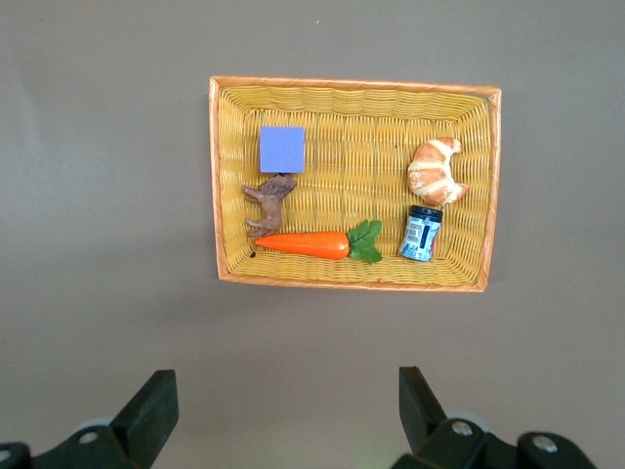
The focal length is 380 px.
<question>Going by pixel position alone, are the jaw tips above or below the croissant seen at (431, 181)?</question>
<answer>The jaw tips appear below the croissant seen at (431, 181) in the frame.</answer>
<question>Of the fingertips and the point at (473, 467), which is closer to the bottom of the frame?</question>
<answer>The point at (473, 467) is closer to the bottom edge than the fingertips.</answer>
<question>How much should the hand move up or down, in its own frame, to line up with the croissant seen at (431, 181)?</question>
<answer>Go 94mm up.</answer>
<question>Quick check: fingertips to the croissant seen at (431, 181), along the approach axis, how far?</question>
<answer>Roughly 380mm ahead of the tips.</answer>
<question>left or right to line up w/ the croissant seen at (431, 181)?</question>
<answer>Easy: right.</answer>
